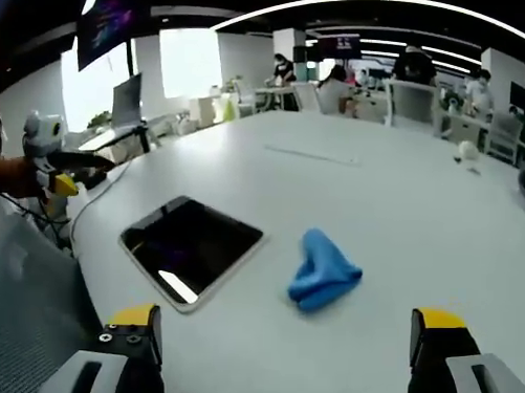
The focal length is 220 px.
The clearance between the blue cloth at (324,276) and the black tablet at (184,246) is 5.9 cm.
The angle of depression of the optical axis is 30°.
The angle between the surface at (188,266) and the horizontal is 1°.
